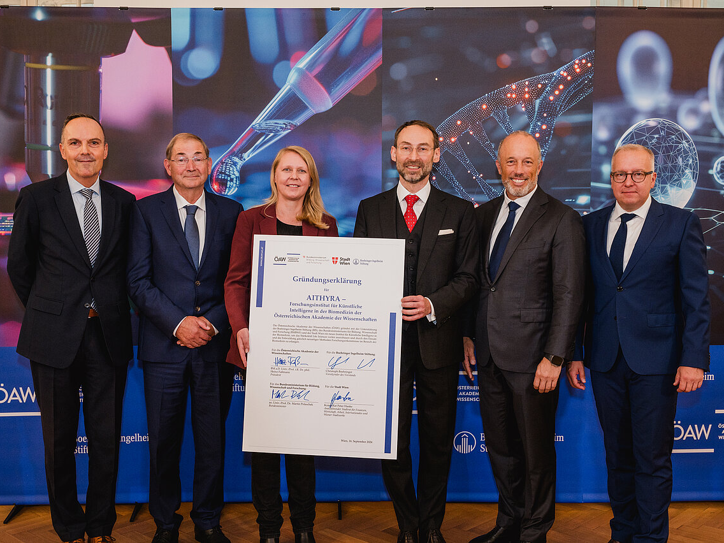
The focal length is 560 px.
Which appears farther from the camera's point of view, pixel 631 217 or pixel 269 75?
pixel 269 75

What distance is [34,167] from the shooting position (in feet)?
11.1

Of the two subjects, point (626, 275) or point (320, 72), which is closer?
point (626, 275)

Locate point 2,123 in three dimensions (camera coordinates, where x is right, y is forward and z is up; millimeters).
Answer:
(-2175, 3340, 892)

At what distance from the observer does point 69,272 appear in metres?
2.74

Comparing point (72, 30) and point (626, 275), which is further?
point (72, 30)

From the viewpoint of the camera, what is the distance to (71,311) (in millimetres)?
2716

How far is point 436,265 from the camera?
8.99 feet

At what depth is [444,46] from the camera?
11.3ft

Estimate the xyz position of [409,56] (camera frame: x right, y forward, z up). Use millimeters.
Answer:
(291, 3450, 1323)

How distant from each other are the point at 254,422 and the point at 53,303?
1153 millimetres

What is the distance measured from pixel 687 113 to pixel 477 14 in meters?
1.46

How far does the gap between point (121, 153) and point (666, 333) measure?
10.4 ft

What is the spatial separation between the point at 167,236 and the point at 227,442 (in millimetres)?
1445

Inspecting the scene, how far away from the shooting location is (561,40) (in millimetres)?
3479

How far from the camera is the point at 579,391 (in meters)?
3.59

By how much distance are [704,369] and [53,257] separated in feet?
10.4

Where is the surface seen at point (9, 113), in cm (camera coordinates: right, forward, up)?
(-214, 334, 96)

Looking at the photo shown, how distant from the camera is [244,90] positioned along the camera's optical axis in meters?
3.43

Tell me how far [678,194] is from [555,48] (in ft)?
3.94

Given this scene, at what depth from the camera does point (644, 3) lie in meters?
4.78
